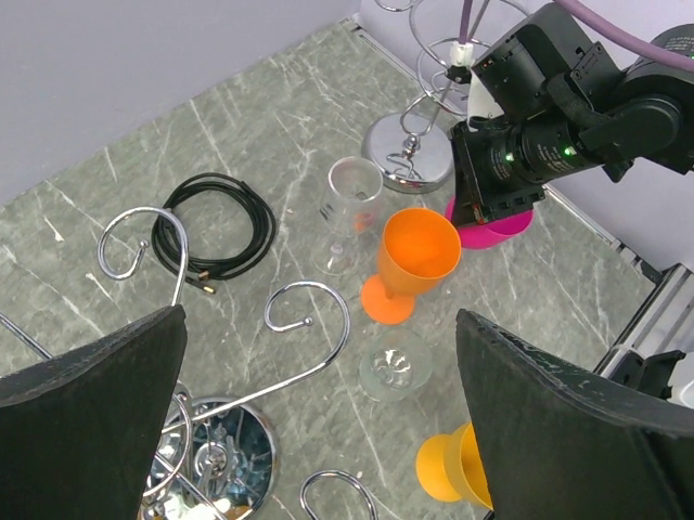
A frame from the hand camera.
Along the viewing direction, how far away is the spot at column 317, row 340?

Around 59.8 cm.

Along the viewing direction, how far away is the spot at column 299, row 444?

Around 54.1 cm.

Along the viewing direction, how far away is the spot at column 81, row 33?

Around 54.0 cm.

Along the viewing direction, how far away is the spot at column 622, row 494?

Around 6.3 cm.

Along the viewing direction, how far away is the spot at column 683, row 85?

Around 27.3 cm.

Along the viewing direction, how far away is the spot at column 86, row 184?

Around 64.4 cm.

